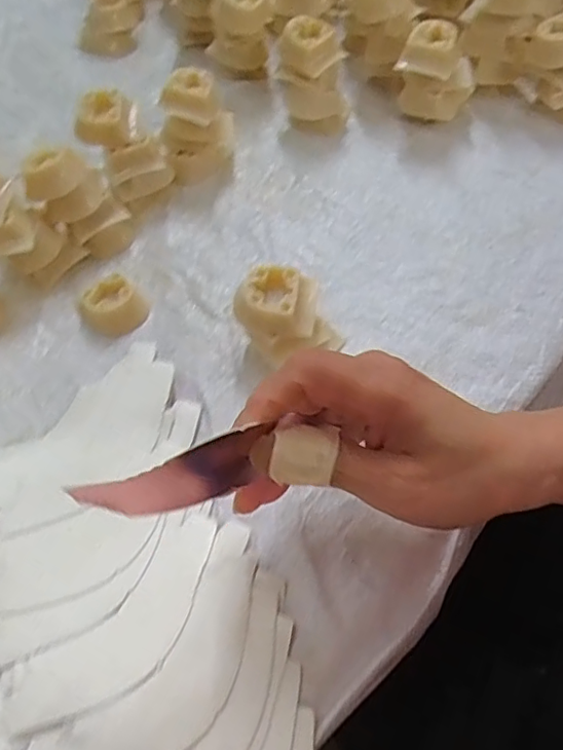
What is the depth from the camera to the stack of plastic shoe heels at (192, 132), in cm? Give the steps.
Opposite edges: (176, 70), (213, 174)
Real span parallel to the image plane ~ 7.8 cm
Span in pixels = sqrt((213 - 176)**2 + (174 - 70)**2) = 110 px
Focal length ~ 600 px
Distance = focal length * real span / span in pixels = 600 * 7.8 / 110 = 42.5 cm
